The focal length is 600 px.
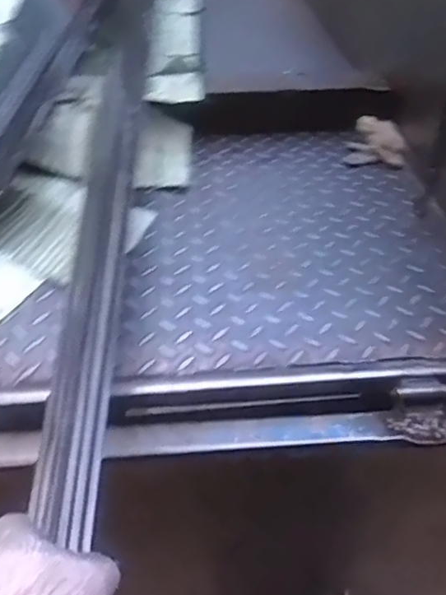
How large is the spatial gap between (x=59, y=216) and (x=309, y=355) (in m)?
0.48

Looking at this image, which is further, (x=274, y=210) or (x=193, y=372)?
(x=274, y=210)

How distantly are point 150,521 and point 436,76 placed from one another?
875 millimetres

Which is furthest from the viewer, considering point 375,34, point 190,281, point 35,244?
point 375,34

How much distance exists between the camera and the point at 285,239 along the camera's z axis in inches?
35.80

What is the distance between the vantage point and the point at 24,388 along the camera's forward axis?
0.70 metres

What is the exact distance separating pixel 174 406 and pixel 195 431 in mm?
37

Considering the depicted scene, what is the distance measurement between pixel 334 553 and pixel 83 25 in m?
1.19

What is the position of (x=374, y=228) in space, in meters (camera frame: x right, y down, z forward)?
(0.241, -0.110, 0.933)

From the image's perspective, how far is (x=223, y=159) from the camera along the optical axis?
1.08m

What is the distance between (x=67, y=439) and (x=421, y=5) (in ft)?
2.97

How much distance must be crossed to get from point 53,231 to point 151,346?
314 mm

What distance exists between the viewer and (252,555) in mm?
902

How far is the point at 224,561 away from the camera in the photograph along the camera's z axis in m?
0.92

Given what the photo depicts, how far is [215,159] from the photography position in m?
1.08

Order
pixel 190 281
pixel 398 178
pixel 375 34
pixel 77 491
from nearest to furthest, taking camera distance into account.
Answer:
pixel 77 491, pixel 190 281, pixel 398 178, pixel 375 34

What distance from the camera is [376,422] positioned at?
2.321 ft

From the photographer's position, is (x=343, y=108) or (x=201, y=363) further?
(x=343, y=108)

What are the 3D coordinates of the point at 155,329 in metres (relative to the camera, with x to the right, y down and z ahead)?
(-0.085, 0.039, 0.770)

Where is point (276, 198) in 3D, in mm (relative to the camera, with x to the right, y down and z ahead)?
(92, -168, 1002)

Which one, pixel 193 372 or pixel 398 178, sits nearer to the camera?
pixel 193 372

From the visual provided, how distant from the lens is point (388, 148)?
1.08 metres

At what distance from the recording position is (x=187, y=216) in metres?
0.94
